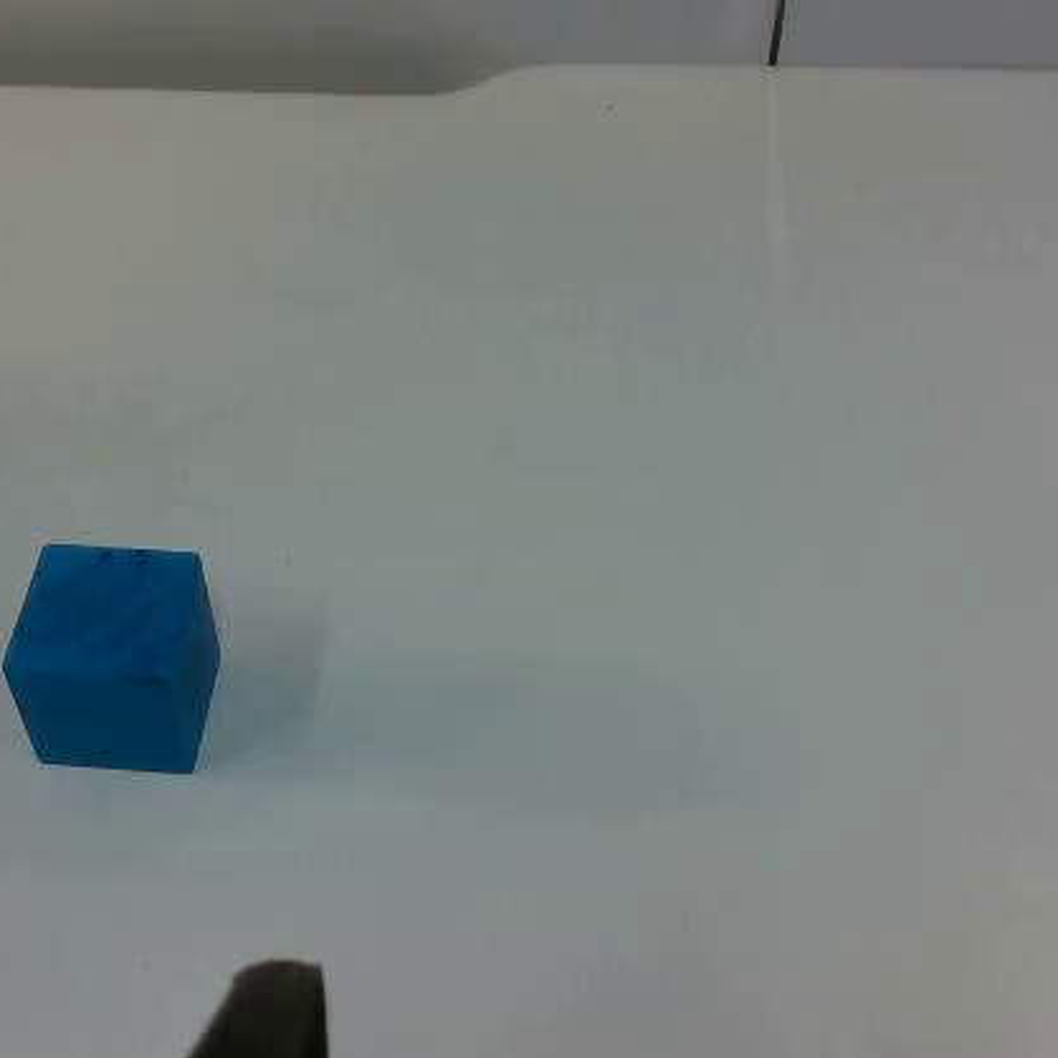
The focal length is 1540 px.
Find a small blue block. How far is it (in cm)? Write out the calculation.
Position in the image: (110, 664)
Edges: (104, 765), (118, 550)
Size in the image = sqrt((118 - 104)^2 + (765 - 550)^2) = 215 px
Physical size ≈ 6.6 cm
Depth = focal length * physical size / size in the image = 1540 * 6.6 / 215 = 47.3 cm
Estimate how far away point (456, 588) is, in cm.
51.7
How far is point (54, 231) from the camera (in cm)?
65.6
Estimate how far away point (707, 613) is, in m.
0.51
